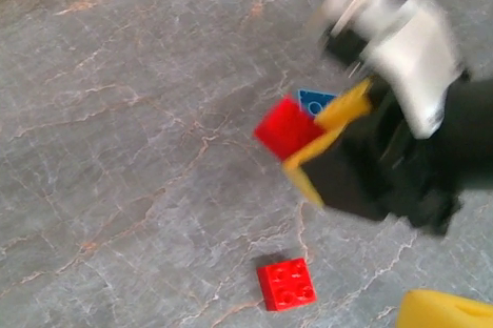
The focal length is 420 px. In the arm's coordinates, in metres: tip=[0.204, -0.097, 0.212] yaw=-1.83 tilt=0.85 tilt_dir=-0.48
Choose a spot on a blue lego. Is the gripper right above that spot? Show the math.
Blue lego: at (316, 97)
Spot straight below the gripper: (121, 312)
Offset right in the picture ≈ 0.153 m
Offset up in the picture ≈ 0.170 m
Picture right, in the arm's axes = (cos(yaw), sin(yaw)) = (cos(-1.83), sin(-1.83)) = (-0.256, -0.967)
Picture up, in the arm's axes = (-sin(yaw), cos(yaw)) = (0.967, -0.256)
Move = offset right * picture right + offset up * picture up = 0.153 * (-0.256, -0.967) + 0.170 * (0.967, -0.256) = (0.125, -0.191) m
Goal = tip + move = (0.204, -0.097) + (0.125, -0.191) = (0.329, -0.288) m
Distance to move = sqrt(0.125^2 + (-0.191)^2) = 0.228 m
Lined up (within 0.02 m)? 0.228 >= 0.02, so no
